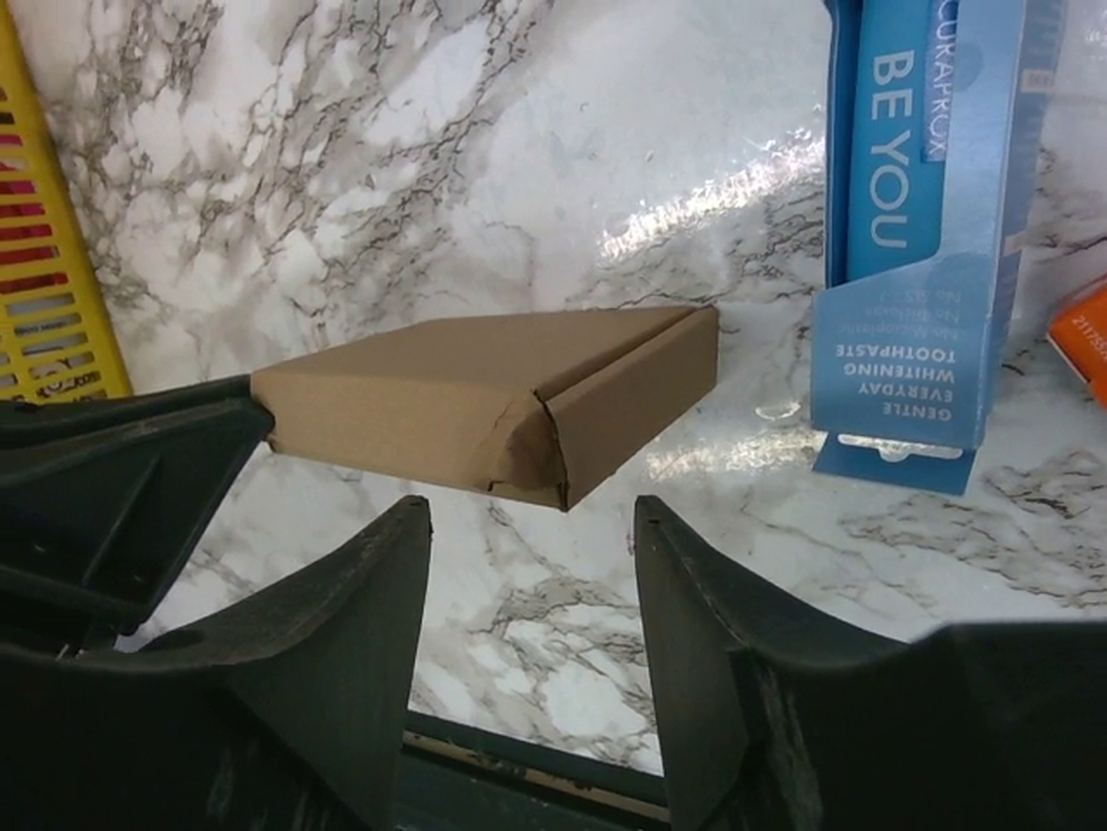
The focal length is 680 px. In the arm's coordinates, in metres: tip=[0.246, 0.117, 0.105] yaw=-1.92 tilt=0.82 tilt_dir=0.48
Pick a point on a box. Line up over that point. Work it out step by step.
Box: pixel (528, 407)
Going straight down, the gripper lands at: (551, 496)
Error right in the picture: about -0.004 m
Error up in the picture: about 0.022 m
Picture right, in the arm's axes = (cos(yaw), sin(yaw)) = (cos(-1.92), sin(-1.92)) = (-0.342, -0.940)
Picture up, in the arm's axes = (-sin(yaw), cos(yaw)) = (0.940, -0.342)
Move = error right * picture right + error up * picture up = -0.004 * (-0.342, -0.940) + 0.022 * (0.940, -0.342) = (0.022, -0.004) m
Target = tip + move = (0.246, 0.117) + (0.022, -0.004) = (0.268, 0.113) m
Distance to move = sqrt(0.022^2 + (-0.004)^2) = 0.022 m
Lined up to begin with (within 0.02 m)? 0.022 >= 0.02, so no
